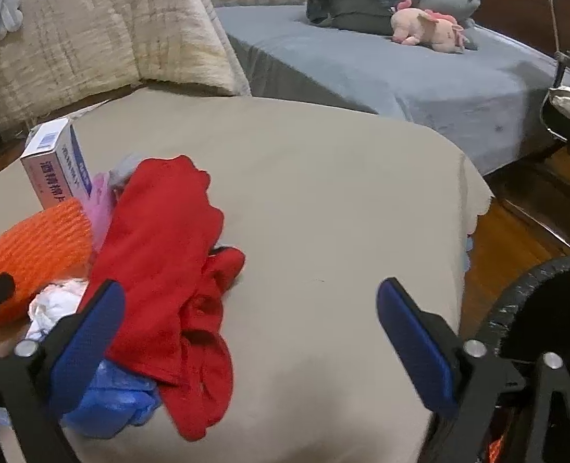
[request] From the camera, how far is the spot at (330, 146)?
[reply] Roughly 35.1 centimeters from the viewpoint.
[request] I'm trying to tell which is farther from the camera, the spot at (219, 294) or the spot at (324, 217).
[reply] The spot at (324, 217) sits farther back.
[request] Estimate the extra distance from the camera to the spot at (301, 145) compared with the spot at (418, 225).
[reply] 8.5 centimeters, approximately.
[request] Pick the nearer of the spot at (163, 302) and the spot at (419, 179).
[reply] The closer one is the spot at (163, 302).
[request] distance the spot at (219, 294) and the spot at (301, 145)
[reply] Estimated: 22.1 centimeters.
